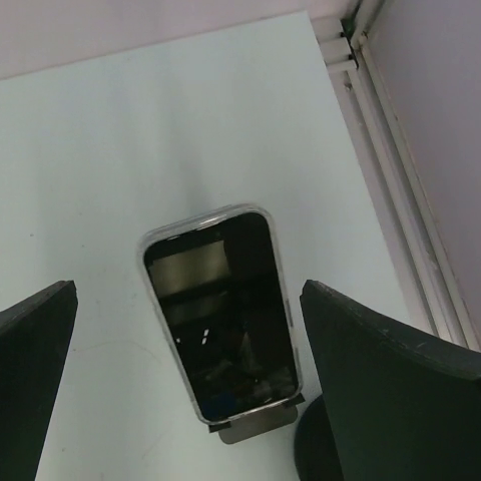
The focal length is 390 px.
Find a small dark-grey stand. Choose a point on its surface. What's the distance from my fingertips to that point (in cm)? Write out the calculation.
Where the fingertips would meet: pixel (187, 287), depth ~ 14.9 cm
Small dark-grey stand: pixel (252, 429), depth ~ 33.0 cm
Forward = object depth - fingertip depth = 33.0 - 14.9 = 18.1 cm
Right of the fingertips ~ 5.3 cm
Down from the fingertips ~ 14.1 cm
Distance = sqrt(forward**2 + right**2 + down**2) = sqrt(18.1**2 + 5.3**2 + 14.1**2) = 23.5 cm
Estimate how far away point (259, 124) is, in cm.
39.9
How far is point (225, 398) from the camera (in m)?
0.26
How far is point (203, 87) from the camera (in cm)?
41.1
